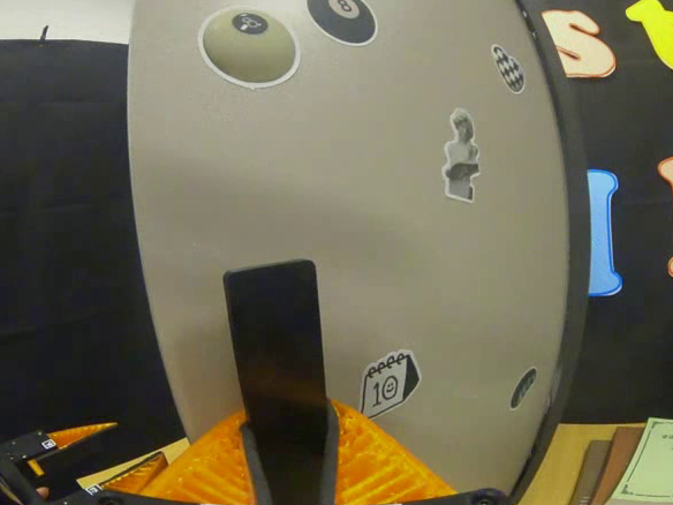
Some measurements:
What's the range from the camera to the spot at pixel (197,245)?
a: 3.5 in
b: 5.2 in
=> b: 5.2 in
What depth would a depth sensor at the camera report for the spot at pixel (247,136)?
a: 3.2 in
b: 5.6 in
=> b: 5.6 in
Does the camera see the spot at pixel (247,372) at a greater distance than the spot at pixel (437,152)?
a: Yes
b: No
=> b: No
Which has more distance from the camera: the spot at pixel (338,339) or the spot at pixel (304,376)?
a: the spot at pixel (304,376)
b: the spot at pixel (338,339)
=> b: the spot at pixel (338,339)
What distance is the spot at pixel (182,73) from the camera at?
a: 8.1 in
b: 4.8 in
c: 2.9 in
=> b: 4.8 in
